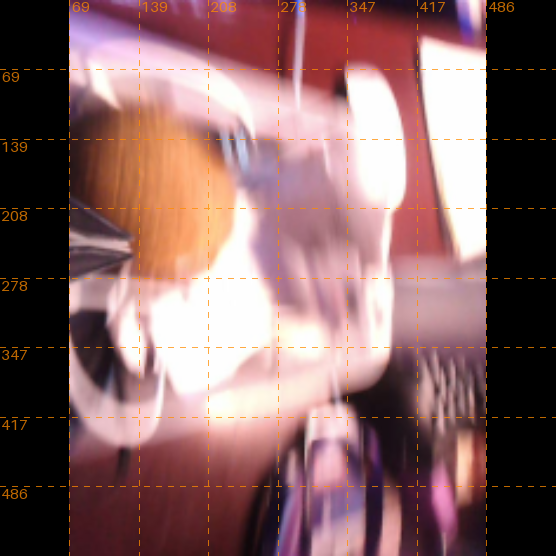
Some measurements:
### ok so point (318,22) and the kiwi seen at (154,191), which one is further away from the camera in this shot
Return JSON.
{"value": "point (318,22)"}

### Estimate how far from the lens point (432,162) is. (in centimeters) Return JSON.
{"value_cm": 43.5}

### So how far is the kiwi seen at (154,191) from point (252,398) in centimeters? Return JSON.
{"value_cm": 18.4}

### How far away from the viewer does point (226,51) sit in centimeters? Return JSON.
{"value_cm": 27.7}

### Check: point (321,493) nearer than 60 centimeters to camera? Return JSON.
{"value": true}

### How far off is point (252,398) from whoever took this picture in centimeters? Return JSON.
{"value_cm": 28.8}

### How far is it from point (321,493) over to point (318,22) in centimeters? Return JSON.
{"value_cm": 38.3}

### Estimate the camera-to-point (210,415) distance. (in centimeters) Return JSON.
{"value_cm": 26.7}

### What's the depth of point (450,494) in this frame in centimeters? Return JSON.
{"value_cm": 37.4}

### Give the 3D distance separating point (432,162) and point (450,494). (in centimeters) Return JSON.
{"value_cm": 33.7}

